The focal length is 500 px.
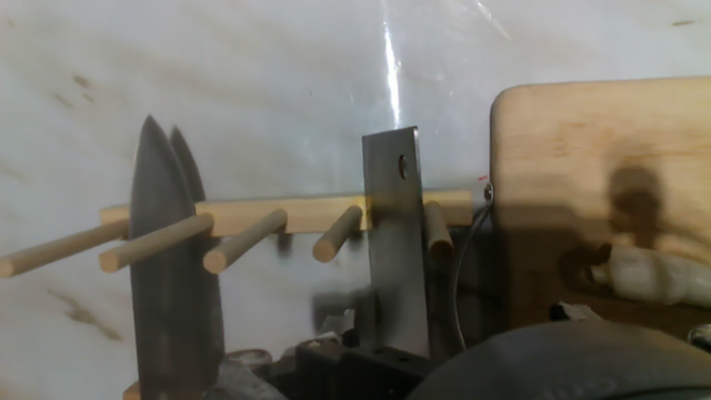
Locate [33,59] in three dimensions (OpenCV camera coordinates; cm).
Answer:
(-19.7, -8.6, 30.1)

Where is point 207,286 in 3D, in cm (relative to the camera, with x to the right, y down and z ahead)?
(-9.1, 4.8, 29.4)

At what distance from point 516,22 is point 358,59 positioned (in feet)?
0.29

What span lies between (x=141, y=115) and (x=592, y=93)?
25.1 centimetres

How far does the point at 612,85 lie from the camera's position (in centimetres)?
25.6

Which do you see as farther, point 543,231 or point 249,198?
point 249,198

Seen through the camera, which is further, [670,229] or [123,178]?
[123,178]

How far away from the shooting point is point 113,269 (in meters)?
0.19

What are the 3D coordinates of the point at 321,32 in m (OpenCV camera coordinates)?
(-0.023, -0.096, 0.284)

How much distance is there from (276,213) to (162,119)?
9.7 centimetres

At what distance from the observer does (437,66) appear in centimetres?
28.1

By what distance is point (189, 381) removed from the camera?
0.924 ft

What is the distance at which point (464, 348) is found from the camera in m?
0.29

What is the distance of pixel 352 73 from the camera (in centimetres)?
28.5

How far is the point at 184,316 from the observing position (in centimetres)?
27.6

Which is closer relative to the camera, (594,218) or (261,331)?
(594,218)

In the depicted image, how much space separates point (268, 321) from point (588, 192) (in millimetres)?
197

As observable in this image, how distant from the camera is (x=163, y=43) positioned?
0.961ft

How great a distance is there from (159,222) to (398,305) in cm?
13.2

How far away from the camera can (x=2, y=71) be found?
30.3cm

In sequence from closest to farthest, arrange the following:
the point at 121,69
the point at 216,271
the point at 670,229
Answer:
the point at 216,271 < the point at 670,229 < the point at 121,69

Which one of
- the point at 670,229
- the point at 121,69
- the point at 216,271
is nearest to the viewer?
the point at 216,271

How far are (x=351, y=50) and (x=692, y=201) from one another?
0.646 feet
